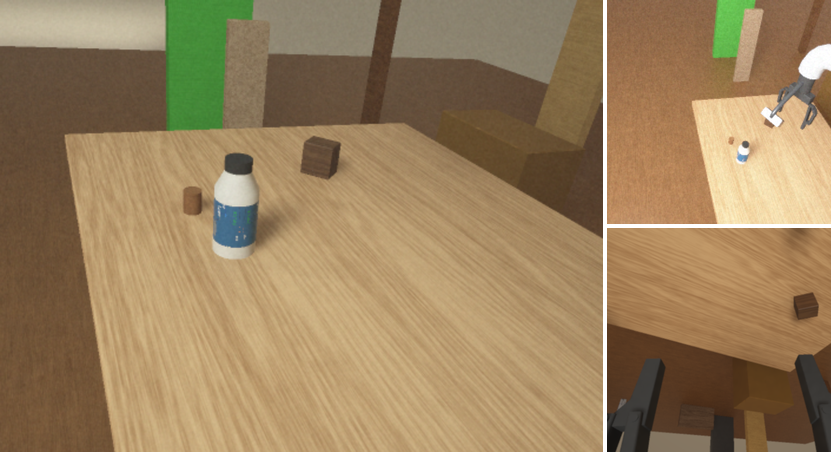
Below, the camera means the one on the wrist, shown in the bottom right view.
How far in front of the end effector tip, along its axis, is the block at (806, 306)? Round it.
Approx. 27 cm
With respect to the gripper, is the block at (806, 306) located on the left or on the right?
Right
